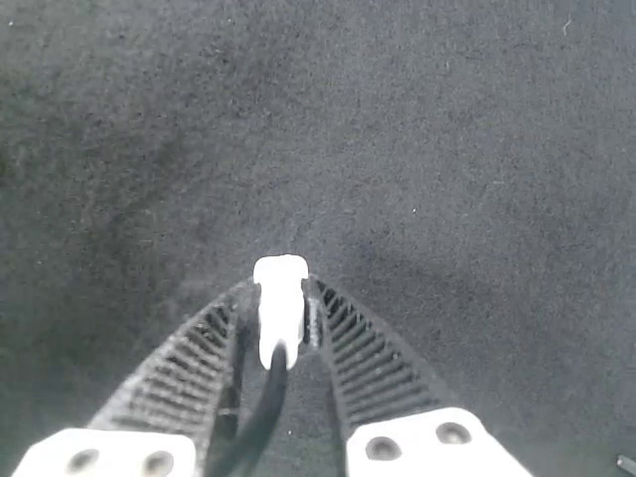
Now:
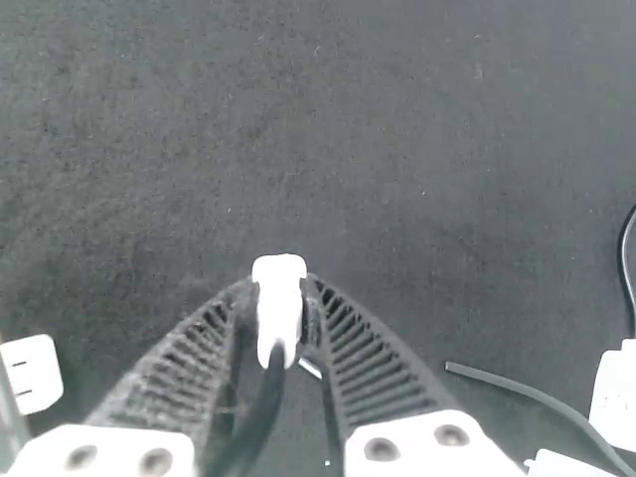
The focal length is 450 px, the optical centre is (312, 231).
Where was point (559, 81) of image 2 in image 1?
out of view
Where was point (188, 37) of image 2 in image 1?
out of view
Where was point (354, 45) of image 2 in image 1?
[602, 33]
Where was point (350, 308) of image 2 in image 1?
on the gripper
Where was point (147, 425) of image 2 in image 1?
on the gripper
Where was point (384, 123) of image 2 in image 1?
[612, 144]
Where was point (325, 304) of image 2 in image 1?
on the gripper
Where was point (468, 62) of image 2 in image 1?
out of view
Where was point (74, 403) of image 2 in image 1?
hidden
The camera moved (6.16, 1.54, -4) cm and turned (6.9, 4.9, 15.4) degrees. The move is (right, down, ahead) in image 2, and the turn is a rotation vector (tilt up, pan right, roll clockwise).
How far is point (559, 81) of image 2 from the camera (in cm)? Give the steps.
Same point in image 1: out of view, so can't triangulate
Depth by eye ~ 27.2 cm
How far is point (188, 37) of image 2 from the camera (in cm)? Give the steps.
Same point in image 1: out of view, so can't triangulate
Depth by eye ~ 24.6 cm
